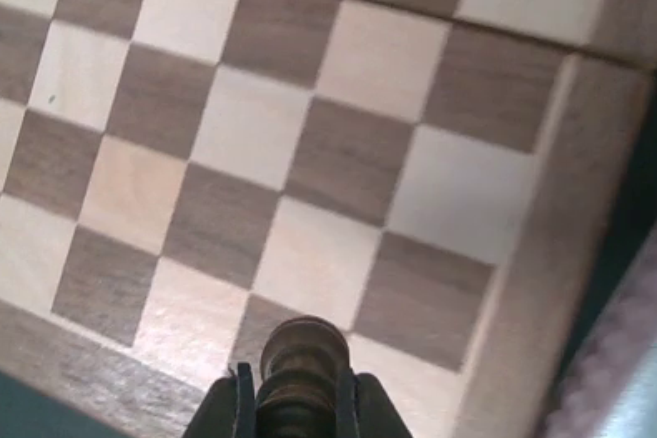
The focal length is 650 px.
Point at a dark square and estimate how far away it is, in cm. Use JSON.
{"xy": [105, 283], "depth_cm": 20.0}
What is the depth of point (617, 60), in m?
0.162
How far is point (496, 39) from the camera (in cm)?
17.0
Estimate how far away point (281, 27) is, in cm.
18.7
